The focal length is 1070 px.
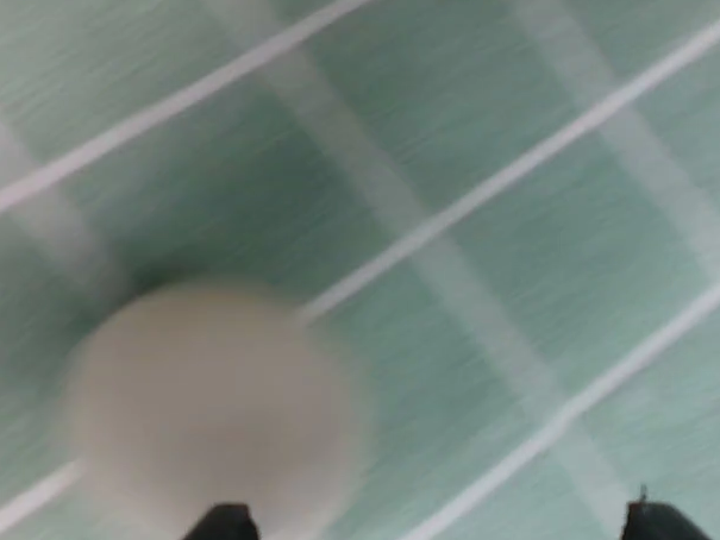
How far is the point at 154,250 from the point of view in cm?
15.2

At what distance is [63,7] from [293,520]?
0.078m

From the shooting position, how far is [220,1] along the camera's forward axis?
6.25 inches

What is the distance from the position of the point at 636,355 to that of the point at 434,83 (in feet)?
0.174

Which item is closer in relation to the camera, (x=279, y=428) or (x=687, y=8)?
(x=279, y=428)

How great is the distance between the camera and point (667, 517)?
0.108 metres

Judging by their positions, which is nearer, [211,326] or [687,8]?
[211,326]

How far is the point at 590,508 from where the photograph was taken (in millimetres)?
163

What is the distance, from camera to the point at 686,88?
176 millimetres

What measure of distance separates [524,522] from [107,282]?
7.0 cm

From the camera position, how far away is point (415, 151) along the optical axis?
6.42 inches

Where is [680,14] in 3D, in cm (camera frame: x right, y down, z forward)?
(5.3, -4.2, 17.7)

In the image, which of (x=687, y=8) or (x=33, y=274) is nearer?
(x=33, y=274)

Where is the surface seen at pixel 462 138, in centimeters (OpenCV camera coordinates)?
(1.6, -2.0, 16.5)

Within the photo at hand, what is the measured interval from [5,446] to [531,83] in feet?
0.308

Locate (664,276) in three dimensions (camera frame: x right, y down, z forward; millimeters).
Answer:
(49, 1, 171)

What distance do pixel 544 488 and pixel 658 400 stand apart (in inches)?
0.94

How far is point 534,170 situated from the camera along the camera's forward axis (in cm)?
16.7

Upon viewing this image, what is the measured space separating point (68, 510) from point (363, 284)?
5.1 centimetres

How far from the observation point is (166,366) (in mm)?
150

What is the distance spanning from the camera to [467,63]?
167 millimetres
